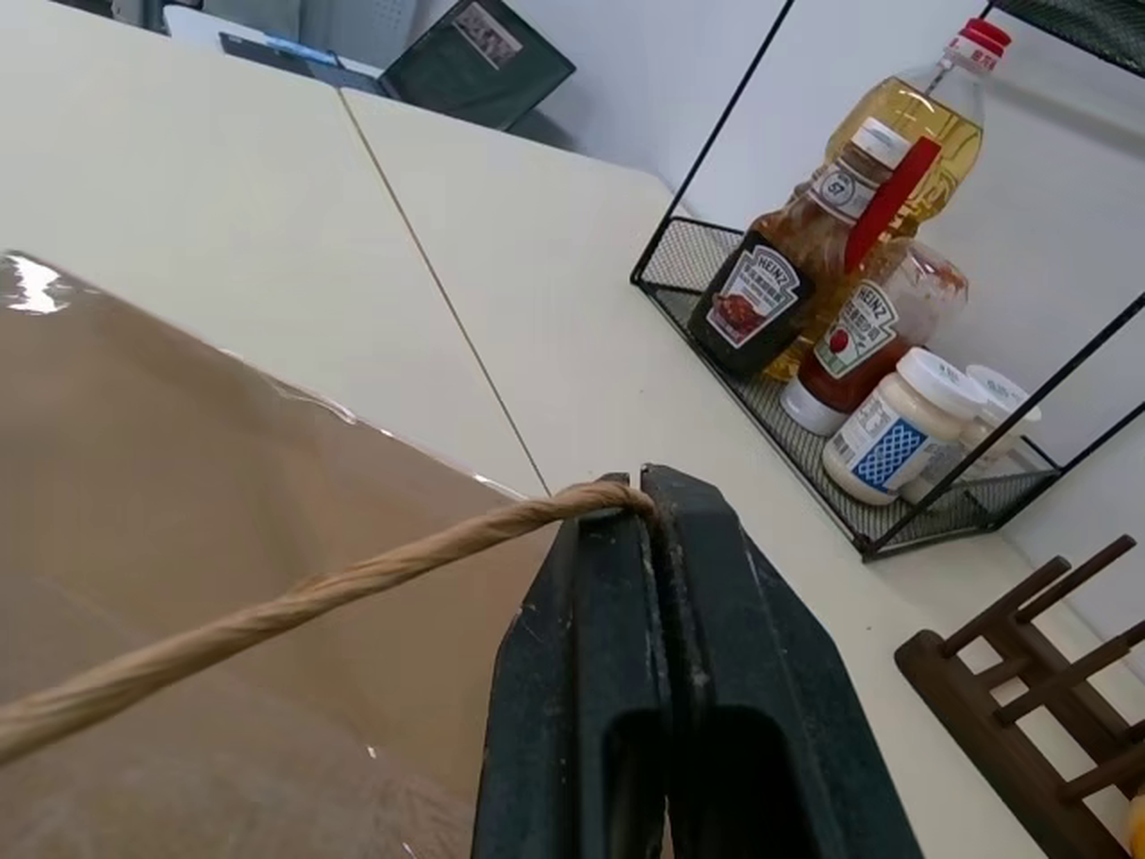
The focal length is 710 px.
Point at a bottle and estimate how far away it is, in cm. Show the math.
Pixel: (754, 308)
Edge pixels: (712, 355), (895, 135)
Apparent size = √((895 − 712)² + (355 − 135)²) = 286 px
Actual size ≈ 18.4 cm
Depth = focal length × actual size / apparent size = 710 × 18.4 / 286 = 45.7 cm
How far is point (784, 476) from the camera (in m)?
0.458
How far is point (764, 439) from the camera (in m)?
0.484
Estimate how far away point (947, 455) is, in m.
0.450
